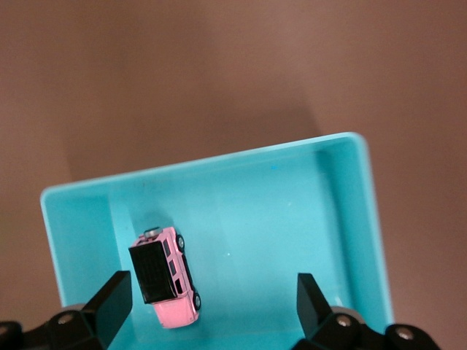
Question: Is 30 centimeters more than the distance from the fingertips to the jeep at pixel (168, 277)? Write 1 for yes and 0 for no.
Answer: 1

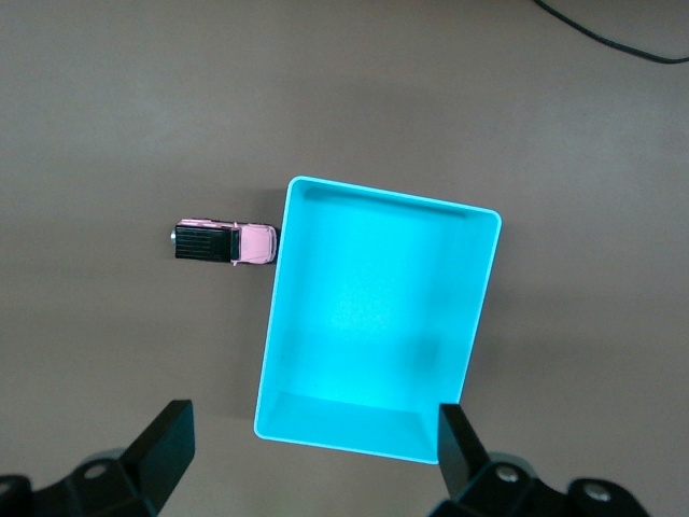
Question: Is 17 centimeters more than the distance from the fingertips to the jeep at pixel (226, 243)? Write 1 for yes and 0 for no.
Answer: 0

